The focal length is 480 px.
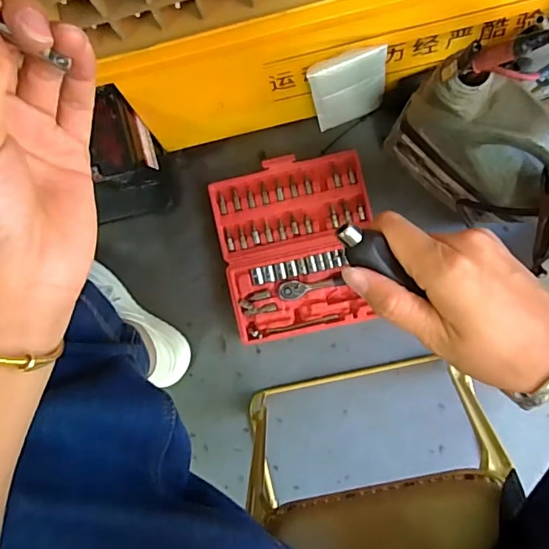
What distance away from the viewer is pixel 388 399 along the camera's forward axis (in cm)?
78.0

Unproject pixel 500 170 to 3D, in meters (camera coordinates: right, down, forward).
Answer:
(0.249, -0.115, 0.511)

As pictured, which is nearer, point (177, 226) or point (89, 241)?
point (89, 241)

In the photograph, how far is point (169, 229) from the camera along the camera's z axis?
0.781 m

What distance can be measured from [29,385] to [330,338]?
57.9cm

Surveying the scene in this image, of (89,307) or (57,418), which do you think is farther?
(89,307)

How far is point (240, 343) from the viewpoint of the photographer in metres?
0.791

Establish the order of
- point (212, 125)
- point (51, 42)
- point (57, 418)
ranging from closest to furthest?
point (51, 42)
point (57, 418)
point (212, 125)

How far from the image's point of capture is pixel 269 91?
667 millimetres

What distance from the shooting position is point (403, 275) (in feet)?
0.793

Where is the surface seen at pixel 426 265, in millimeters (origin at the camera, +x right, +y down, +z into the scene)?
(75, -5, 233)

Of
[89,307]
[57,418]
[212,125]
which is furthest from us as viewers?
[212,125]

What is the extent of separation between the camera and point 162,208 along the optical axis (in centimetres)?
77.0

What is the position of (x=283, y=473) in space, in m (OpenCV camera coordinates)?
(0.016, 0.314, 0.791)

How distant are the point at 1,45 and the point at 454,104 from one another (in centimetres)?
41.6

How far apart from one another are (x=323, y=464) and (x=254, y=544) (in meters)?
0.414

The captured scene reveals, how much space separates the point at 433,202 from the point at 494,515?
46.7cm

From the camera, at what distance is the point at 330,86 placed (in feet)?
2.066

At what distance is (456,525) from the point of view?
0.431 meters

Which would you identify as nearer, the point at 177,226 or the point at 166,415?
the point at 166,415

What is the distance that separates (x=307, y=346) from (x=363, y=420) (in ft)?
0.499

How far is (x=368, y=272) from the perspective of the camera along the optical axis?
0.797ft

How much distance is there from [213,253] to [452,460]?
49.3cm
